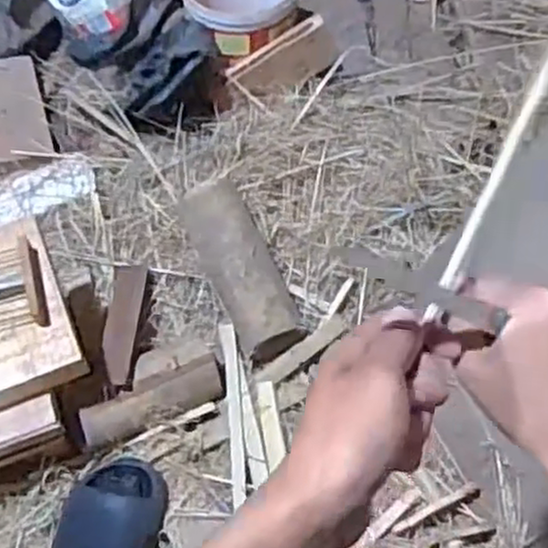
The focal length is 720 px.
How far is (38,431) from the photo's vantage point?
0.736 m

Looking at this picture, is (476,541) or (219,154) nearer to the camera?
(476,541)

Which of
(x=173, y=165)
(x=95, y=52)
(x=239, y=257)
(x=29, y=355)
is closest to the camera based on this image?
(x=29, y=355)

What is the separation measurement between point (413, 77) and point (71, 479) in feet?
2.460

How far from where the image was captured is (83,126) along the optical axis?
1162mm

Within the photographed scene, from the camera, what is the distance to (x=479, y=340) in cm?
37.3

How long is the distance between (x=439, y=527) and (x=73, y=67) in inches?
36.11

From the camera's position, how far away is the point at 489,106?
1.071 meters

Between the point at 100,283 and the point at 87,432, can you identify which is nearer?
the point at 87,432

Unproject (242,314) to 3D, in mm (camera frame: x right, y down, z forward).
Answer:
(-42, 51, 905)

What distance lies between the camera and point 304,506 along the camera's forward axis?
30.4 centimetres

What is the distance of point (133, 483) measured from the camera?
78.8 centimetres

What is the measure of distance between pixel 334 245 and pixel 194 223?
189 mm

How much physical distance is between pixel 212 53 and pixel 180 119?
112 mm

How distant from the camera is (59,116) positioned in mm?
1164

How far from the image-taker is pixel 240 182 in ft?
3.363

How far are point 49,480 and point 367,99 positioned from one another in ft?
2.273

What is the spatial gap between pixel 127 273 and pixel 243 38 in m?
0.407

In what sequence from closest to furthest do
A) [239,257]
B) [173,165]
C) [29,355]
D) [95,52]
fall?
[29,355]
[239,257]
[173,165]
[95,52]

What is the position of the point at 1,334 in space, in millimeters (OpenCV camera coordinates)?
(-286, 64, 736)

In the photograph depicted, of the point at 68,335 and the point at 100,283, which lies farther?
the point at 100,283

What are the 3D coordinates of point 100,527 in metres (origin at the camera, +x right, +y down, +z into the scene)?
(-0.184, 0.267, 0.745)

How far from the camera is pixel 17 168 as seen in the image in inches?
42.06
